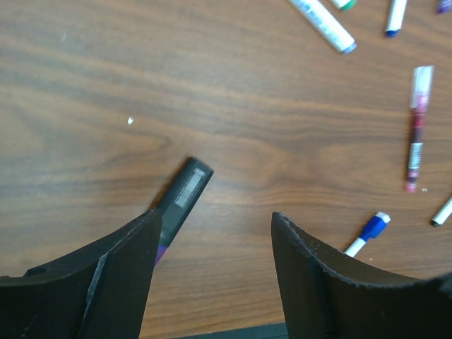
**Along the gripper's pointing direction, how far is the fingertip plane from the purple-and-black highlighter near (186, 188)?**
~5.5 cm

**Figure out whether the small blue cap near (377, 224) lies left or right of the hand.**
right

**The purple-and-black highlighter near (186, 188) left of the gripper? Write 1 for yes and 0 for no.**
1

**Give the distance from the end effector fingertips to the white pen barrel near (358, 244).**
~22.7 cm

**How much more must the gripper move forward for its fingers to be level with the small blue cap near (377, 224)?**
~7.9 cm

